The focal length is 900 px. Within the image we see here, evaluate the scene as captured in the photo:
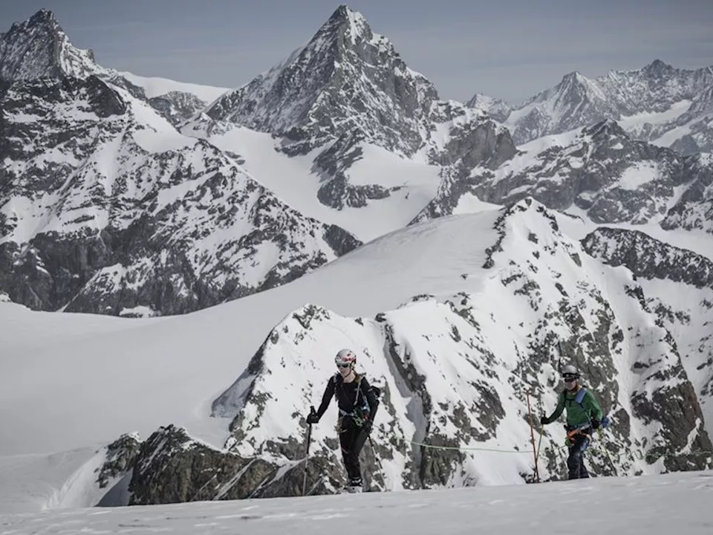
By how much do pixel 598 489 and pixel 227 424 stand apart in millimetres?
53522

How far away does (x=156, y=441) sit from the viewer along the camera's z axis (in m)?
42.4

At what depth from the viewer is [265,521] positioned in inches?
645

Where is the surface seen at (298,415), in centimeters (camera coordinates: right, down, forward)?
(-465, 1201, 7308)

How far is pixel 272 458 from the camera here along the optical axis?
1340 inches

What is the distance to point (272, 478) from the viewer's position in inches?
1211

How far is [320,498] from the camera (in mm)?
19790

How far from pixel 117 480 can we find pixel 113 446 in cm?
371

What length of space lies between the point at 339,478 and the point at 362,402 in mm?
8163

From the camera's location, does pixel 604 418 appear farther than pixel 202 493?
No

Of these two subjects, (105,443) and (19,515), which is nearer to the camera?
(19,515)

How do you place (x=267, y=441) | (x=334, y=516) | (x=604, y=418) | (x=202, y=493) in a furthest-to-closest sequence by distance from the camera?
1. (x=267, y=441)
2. (x=202, y=493)
3. (x=604, y=418)
4. (x=334, y=516)

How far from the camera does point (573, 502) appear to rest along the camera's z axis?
16.6 m

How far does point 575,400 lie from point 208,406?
58362mm

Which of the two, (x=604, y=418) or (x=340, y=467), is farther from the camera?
(x=340, y=467)

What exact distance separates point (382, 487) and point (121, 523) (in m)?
64.7

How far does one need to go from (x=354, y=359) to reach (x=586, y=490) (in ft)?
20.8

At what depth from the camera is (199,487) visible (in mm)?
35007

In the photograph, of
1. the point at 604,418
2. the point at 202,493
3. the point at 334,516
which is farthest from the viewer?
the point at 202,493

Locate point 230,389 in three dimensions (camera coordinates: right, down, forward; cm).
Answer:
(-1066, 1038, 7673)

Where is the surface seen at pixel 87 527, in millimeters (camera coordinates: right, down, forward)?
(-4824, 4673, 16299)

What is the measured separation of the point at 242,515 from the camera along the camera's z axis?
56.1 feet

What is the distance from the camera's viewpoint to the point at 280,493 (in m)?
28.7
